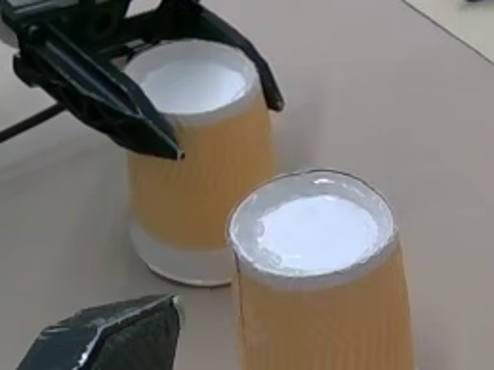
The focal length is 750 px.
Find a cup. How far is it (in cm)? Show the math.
Location: (203, 84)
Opposite edges: (198, 40), (203, 284)
Span in pixels = √((203 − 198)² + (284 − 40)²) = 244 px
Physical span ≈ 10.4 cm
Depth = focal length × physical span ÷ span in pixels = 750 × 10.4 ÷ 244 = 32.0 cm
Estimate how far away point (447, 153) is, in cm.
41.2
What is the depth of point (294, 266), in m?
0.23
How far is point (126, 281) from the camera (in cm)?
33.8
